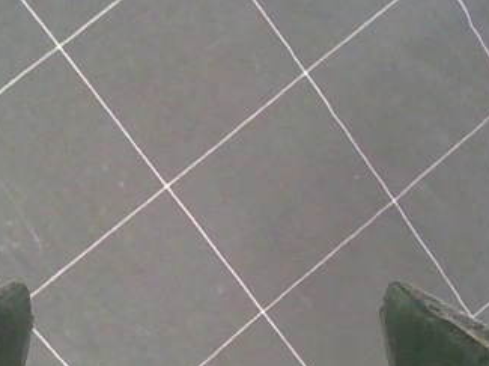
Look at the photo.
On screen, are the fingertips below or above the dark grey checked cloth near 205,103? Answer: below
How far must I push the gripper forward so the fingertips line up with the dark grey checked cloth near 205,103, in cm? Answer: 16.1 centimetres
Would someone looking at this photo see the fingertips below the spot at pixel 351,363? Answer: no
